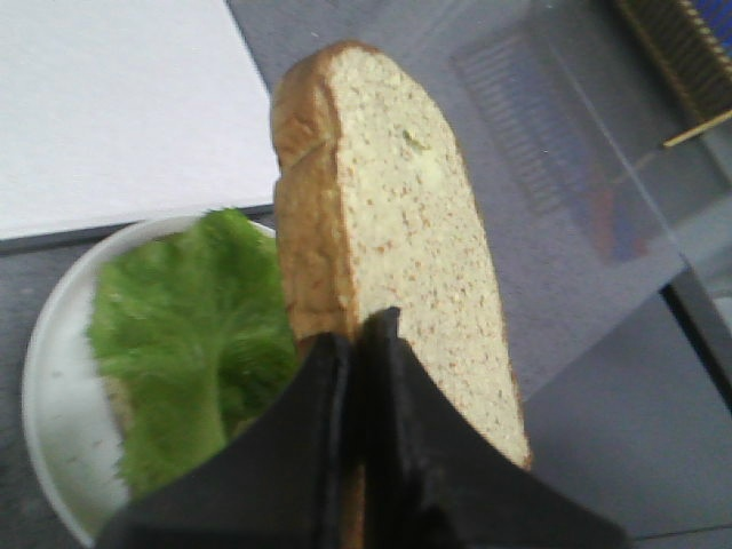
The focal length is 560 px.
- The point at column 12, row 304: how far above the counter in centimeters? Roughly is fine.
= 0
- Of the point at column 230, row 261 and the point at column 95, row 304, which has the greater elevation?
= point at column 230, row 261
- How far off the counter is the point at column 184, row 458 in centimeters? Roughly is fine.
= 4
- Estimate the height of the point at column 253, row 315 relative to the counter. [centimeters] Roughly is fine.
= 5
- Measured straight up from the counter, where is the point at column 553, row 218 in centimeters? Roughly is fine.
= 0
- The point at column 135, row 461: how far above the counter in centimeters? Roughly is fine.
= 3
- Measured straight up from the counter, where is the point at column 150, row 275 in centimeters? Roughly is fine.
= 3
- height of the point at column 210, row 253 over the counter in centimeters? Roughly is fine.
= 4
